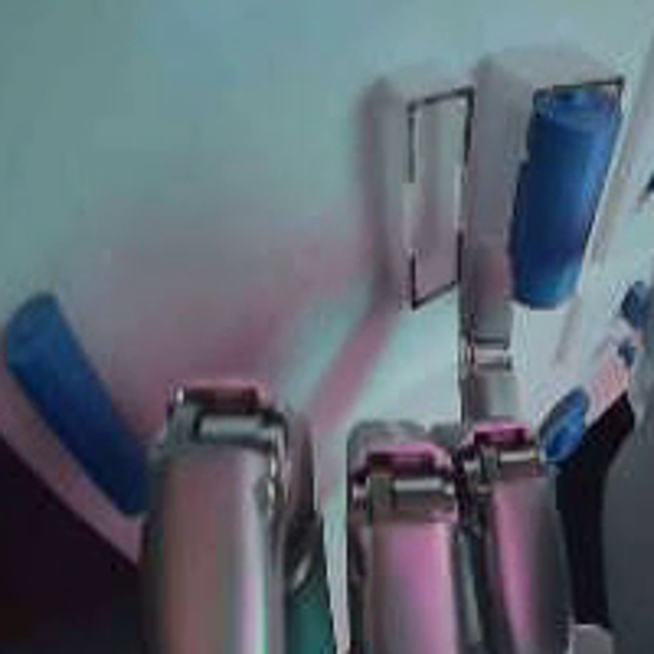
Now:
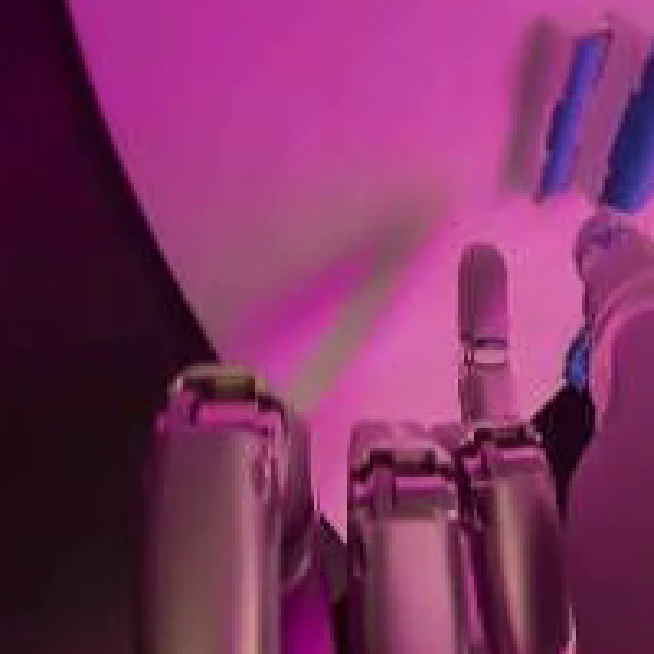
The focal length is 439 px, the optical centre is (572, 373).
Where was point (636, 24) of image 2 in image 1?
[519, 76]
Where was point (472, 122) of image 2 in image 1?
[307, 222]
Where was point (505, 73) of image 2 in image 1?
[340, 159]
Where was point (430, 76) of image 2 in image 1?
[230, 178]
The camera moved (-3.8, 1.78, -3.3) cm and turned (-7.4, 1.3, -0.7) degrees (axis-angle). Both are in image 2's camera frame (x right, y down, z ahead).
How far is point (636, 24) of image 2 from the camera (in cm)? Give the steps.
Match in image 1: (519, 76)
Lens distortion: too large to triangulate
Estimated depth ≈ 12.8 cm
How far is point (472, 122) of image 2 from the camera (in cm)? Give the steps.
Match in image 1: (307, 222)
Lens distortion: too large to triangulate
Estimated depth ≈ 12.3 cm
